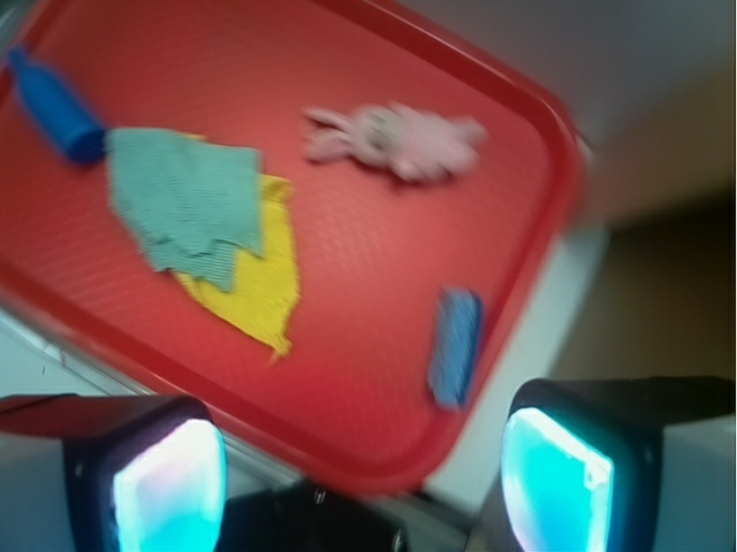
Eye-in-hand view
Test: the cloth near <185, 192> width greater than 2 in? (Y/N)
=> Y.
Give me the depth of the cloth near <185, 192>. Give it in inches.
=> 10.8 in.
